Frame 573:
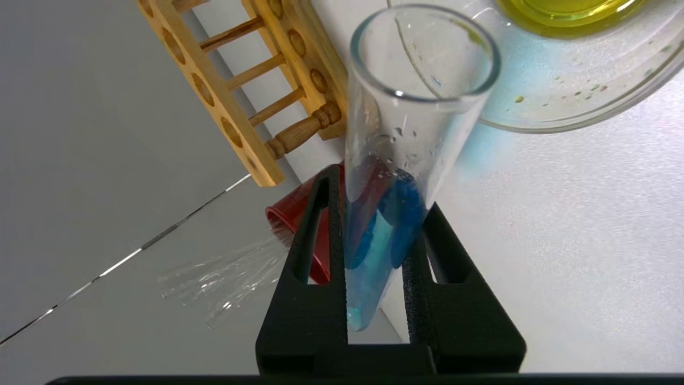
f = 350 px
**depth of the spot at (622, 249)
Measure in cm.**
15.9

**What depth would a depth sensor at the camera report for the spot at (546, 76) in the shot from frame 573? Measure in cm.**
12.3

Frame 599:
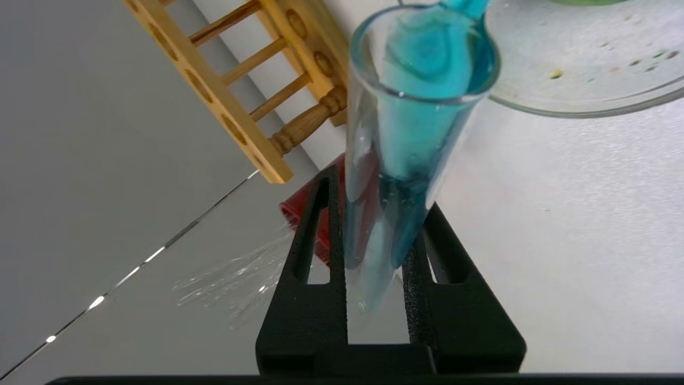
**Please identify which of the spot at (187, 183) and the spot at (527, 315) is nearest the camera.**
spot at (527, 315)

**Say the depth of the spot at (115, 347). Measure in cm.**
36.8

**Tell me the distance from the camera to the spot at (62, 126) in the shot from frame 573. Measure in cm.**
34.0

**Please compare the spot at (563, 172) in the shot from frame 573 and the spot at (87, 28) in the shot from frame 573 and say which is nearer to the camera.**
spot at (563, 172) in the shot from frame 573

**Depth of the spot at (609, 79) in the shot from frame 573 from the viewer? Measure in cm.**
10.3

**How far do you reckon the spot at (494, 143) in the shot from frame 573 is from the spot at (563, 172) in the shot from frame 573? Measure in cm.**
3.5

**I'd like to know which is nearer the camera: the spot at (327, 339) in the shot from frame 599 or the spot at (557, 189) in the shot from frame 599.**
spot at (327, 339) in the shot from frame 599

